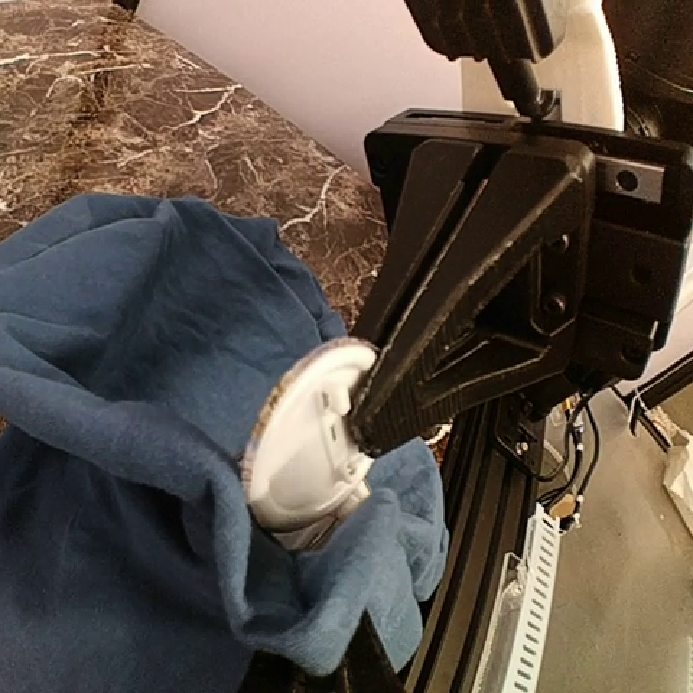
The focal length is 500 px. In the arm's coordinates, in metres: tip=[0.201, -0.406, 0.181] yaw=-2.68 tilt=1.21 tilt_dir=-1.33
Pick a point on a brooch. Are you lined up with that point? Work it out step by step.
Brooch: pixel (306, 455)
Going straight down, the gripper lands at: (139, 653)
Gap right in the image ~ -0.010 m, ignoring height (the point only appears right of the landing spot because of the viewpoint)
Gap up in the image ~ 0.025 m
Image right, in the arm's axes = (cos(yaw), sin(yaw)) = (cos(-2.68), sin(-2.68)) = (-0.895, -0.445)
Image up, in the arm's axes = (-sin(yaw), cos(yaw)) = (0.445, -0.895)
Move = gap right * image right + gap up * image up = -0.010 * (-0.895, -0.445) + 0.025 * (0.445, -0.895) = (0.020, -0.018) m
Goal = tip + move = (0.201, -0.406) + (0.020, -0.018) = (0.221, -0.424) m
Distance to move = sqrt(0.020**2 + (-0.018)**2) = 0.027 m
Lined up (within 0.02 m)? 0.027 >= 0.02, so no
